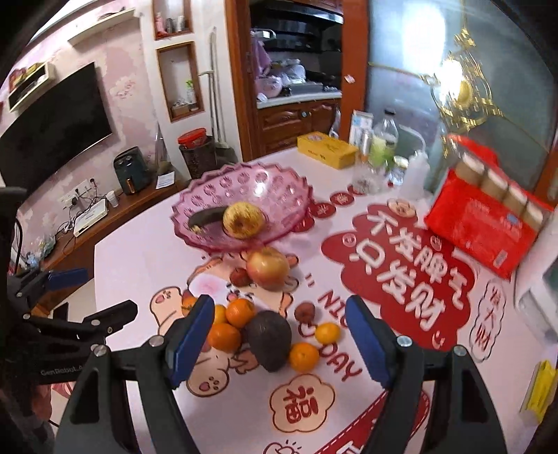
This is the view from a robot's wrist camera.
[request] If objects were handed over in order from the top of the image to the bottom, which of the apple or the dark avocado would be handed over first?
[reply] the apple
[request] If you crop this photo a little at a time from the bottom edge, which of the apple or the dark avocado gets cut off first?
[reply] the dark avocado
